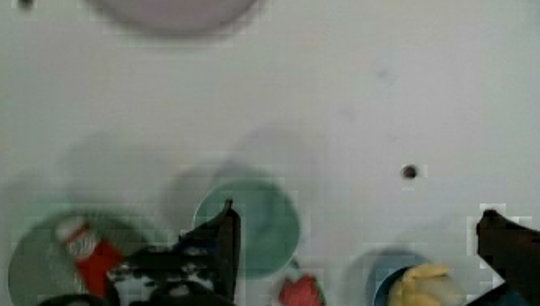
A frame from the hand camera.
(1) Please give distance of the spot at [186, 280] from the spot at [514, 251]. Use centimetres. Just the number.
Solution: 9.9
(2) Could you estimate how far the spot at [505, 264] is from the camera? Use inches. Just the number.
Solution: 6.0
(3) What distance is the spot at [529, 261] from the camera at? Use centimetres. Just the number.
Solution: 14.2
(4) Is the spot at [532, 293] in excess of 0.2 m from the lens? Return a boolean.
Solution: False
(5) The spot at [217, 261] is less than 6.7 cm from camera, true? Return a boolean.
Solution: False
